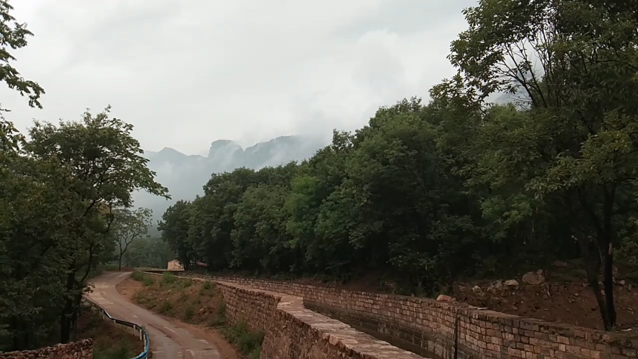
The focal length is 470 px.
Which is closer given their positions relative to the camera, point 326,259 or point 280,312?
point 280,312

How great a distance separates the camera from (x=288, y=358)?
30.0ft

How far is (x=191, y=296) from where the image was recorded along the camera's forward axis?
27078 mm

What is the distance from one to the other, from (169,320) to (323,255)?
415 inches

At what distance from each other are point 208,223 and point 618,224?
37.4 meters

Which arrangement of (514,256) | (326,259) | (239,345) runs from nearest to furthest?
(239,345) < (514,256) < (326,259)

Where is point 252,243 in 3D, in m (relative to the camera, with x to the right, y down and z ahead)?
(-5.66, 5.44, 40.09)

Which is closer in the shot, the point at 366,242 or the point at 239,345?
the point at 239,345

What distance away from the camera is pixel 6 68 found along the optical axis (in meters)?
11.2

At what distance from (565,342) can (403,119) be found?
43.2 feet

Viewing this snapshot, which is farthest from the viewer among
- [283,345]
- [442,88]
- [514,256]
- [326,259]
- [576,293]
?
[326,259]

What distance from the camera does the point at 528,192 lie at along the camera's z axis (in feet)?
40.8

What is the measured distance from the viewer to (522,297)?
1959 centimetres

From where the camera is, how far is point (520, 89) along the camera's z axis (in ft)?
41.7

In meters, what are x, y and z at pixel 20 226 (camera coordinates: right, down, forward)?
(-9.92, 1.57, 15.69)

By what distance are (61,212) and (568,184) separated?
627 inches

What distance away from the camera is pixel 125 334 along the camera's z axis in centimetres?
1984

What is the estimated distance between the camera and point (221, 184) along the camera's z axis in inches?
2069

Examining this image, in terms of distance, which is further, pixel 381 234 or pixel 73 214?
pixel 381 234

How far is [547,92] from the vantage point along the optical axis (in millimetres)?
12492

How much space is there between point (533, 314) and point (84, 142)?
19036 mm

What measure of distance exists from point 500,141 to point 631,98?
110 inches

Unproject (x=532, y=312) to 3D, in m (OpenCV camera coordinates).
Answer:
(8.33, 5.18, 18.41)
